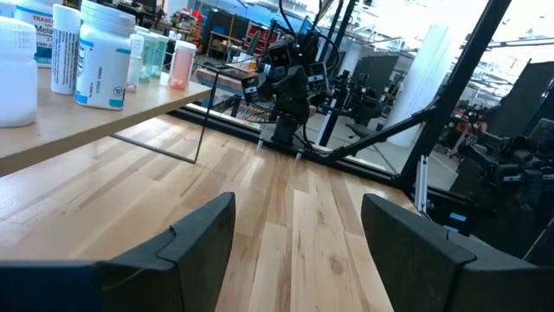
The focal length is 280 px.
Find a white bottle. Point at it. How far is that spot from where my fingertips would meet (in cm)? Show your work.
Where the fingertips would meet: pixel (304, 207), depth ≈ 11.0 cm
White bottle: pixel (18, 33), depth ≈ 16.1 cm
Forward = object depth - fingertip depth = 16.1 - 11.0 = 5.1 cm
Right of the fingertips ≈ -16.0 cm
Down from the fingertips ≈ -9.1 cm
Straight-line distance = √(forward² + right² + down²) = √(5.1² + (-16.0)² + (-9.1)²) = 19.1 cm
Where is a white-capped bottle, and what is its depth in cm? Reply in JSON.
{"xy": [66, 26], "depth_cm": 23.0}
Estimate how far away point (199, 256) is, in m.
0.068
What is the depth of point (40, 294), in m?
0.034
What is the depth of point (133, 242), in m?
0.313
